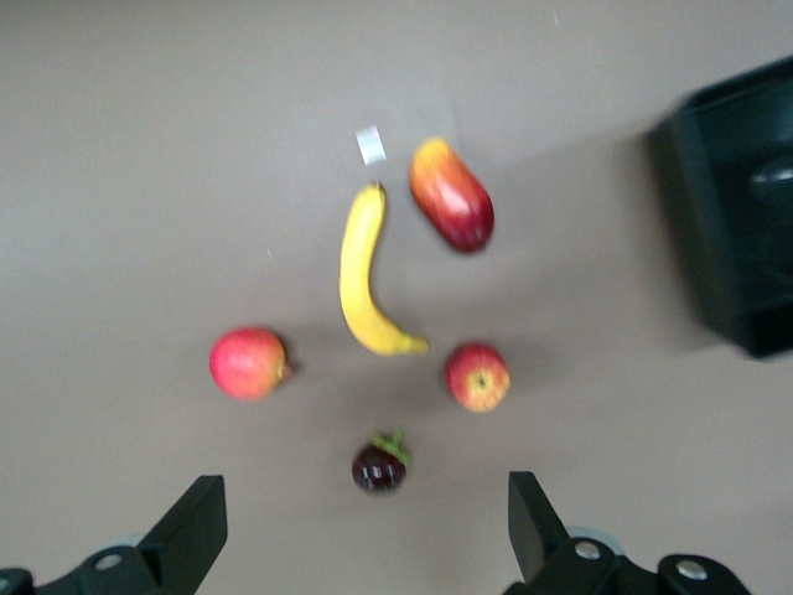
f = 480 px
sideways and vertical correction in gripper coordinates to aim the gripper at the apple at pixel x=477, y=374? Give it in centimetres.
8.9 cm to the right, 4.1 cm down
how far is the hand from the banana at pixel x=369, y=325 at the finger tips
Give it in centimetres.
approx. 35.4 cm
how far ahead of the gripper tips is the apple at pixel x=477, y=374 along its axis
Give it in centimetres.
approx. 32.8 cm
